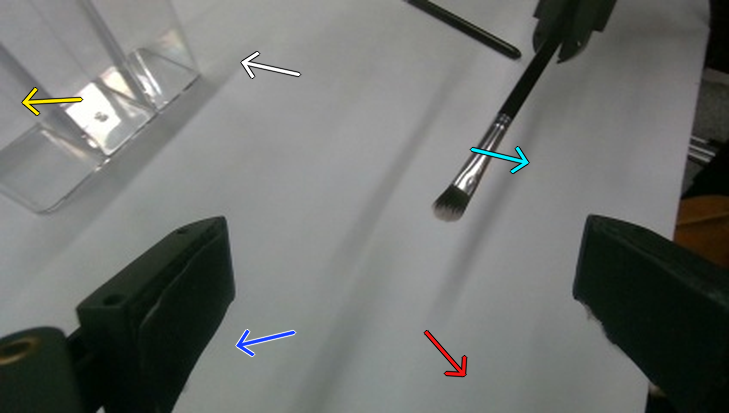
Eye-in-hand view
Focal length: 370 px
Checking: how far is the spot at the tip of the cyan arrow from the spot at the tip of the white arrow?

20.1cm

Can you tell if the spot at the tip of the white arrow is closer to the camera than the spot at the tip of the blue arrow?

No

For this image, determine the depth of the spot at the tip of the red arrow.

16.8cm

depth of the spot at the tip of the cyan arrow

22.7cm

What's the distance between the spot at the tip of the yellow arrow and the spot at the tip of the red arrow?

22.9cm

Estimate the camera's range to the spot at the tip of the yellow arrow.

16.3cm

